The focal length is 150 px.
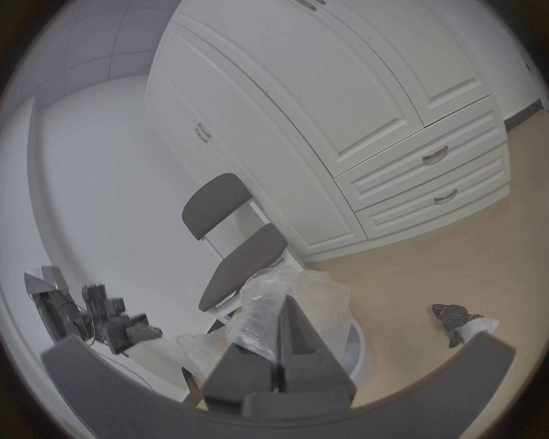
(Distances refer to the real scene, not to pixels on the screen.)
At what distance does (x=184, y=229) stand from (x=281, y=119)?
959mm

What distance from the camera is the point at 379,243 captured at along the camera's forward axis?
65.4 centimetres

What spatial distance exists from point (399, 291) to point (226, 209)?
0.850 m

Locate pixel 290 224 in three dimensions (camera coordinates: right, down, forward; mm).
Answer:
(89, 27, 846)

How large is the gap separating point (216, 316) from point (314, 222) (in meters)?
0.612

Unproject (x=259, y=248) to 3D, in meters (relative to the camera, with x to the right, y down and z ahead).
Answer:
(-0.055, 0.103, 0.525)

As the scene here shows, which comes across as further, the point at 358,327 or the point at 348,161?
the point at 348,161

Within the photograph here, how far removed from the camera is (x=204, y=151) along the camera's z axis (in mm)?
788

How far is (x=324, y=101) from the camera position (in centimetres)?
41.8

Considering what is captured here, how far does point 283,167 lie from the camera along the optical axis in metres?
0.649

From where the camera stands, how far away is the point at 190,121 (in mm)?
693

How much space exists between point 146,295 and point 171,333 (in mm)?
298

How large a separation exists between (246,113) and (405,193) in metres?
0.743

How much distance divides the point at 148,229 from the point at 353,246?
128.5 cm

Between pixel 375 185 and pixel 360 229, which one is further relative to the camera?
pixel 360 229

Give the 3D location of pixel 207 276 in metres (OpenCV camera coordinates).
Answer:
(-0.512, 0.426, 1.028)

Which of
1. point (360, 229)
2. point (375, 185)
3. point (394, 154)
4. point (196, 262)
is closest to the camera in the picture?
point (394, 154)

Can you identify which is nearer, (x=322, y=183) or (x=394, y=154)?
(x=394, y=154)

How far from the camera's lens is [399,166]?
421 millimetres

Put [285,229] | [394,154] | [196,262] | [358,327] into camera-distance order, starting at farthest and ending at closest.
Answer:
[196,262] > [285,229] > [394,154] > [358,327]

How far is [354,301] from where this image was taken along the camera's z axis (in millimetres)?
543

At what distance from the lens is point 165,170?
36.57 inches

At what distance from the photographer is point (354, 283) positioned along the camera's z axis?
617 mm
